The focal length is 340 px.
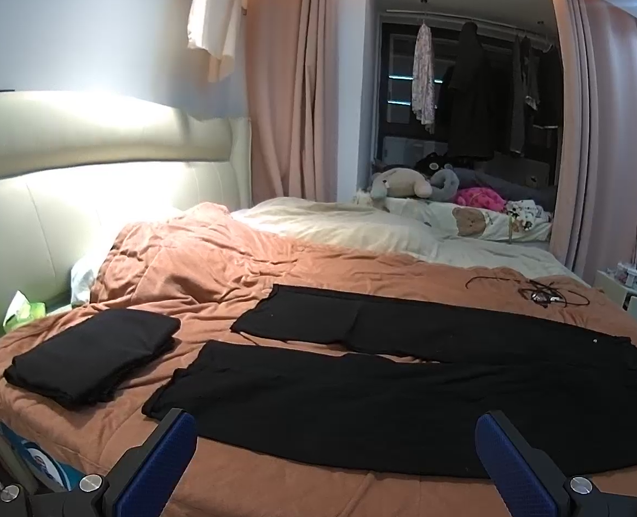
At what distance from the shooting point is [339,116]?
1762 mm

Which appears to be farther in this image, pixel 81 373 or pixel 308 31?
pixel 308 31

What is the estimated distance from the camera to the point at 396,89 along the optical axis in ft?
7.608

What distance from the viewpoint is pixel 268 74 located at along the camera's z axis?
1713 mm

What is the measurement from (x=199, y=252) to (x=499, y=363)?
75.0cm

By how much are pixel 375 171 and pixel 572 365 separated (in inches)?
75.78

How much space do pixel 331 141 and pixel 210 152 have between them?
25.35 inches

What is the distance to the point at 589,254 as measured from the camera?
139.1 cm

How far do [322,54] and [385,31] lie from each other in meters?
1.048

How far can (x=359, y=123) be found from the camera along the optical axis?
1.754 metres

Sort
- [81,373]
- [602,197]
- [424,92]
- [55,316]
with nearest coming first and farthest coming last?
[81,373], [55,316], [602,197], [424,92]

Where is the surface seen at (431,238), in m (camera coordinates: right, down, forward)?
(0.463, -0.091, 1.330)

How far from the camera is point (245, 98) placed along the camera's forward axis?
178.8 cm

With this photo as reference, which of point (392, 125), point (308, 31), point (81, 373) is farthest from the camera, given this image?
point (392, 125)

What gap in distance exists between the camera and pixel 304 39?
1588 millimetres

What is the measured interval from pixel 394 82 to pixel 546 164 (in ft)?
4.508

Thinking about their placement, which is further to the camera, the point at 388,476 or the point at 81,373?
the point at 81,373

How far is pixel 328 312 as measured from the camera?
72.2cm

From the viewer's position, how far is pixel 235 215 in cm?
142.8

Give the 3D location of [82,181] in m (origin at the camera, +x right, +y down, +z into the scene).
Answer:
(-0.713, -0.265, 0.820)

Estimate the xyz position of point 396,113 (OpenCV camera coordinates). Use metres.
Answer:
(0.577, -1.129, 2.362)

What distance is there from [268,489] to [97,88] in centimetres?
121.1

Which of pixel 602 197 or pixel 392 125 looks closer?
pixel 602 197
